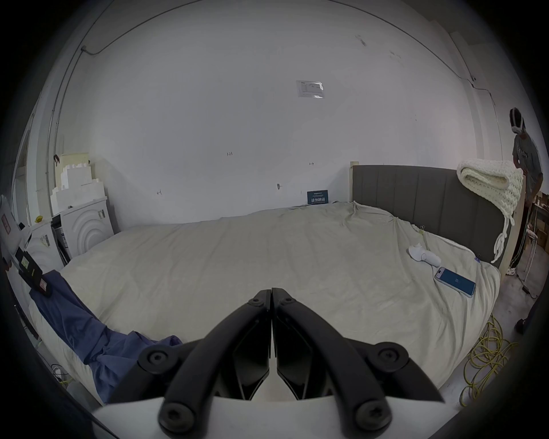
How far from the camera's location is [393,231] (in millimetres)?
584

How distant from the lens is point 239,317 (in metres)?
0.070

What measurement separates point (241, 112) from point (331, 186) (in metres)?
0.906

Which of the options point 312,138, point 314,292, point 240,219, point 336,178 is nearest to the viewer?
point 314,292

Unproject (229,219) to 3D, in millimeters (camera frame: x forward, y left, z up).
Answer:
(1079, 308, 5)

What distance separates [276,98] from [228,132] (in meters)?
0.446

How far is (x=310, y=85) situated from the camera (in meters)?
0.988

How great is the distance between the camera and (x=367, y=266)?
16.93 inches

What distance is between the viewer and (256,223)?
3.051 feet

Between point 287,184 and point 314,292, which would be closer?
point 314,292

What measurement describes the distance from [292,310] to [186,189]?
1287mm

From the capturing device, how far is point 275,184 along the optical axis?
1.197m

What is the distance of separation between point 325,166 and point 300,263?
94.6 centimetres

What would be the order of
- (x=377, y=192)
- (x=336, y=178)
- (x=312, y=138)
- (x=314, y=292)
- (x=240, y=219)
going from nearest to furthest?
(x=314, y=292) < (x=377, y=192) < (x=240, y=219) < (x=312, y=138) < (x=336, y=178)

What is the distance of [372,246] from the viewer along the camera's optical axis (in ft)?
1.725

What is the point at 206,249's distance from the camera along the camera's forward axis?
2.088 feet

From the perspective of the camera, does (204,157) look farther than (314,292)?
Yes

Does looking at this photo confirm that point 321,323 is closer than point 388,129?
Yes

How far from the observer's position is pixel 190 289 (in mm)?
400

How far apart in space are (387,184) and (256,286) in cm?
84.4

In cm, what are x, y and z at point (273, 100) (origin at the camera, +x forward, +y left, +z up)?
(101.0, 1.1, 89.5)

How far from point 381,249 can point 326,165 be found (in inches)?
34.69

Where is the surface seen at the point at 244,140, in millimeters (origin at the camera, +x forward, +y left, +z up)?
(1080, 221, 576)
